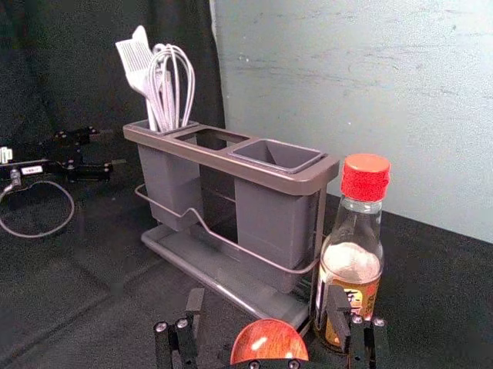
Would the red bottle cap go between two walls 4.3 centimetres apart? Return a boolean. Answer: true
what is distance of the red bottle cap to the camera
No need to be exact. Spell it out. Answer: nineteen centimetres
